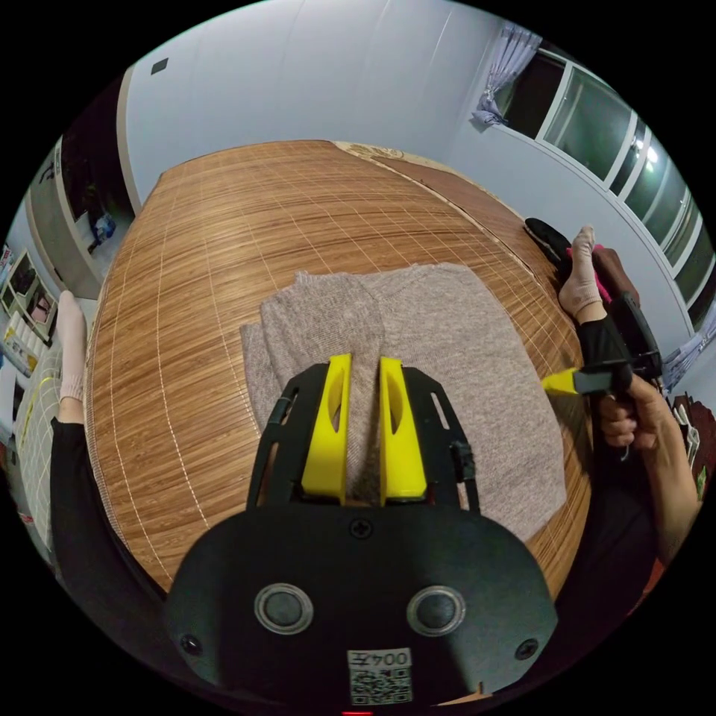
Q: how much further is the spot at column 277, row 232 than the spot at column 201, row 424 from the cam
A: 0.130 m
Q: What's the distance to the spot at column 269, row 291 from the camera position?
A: 0.220 m
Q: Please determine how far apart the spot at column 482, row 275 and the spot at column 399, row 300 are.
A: 0.239 m
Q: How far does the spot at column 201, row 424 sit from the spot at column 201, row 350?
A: 0.075 m
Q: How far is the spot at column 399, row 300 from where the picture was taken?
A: 0.220 m
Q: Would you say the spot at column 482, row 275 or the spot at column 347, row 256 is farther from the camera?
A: The spot at column 482, row 275
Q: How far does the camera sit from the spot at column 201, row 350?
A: 0.172 m
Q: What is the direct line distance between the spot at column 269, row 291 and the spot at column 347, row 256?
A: 0.122 m
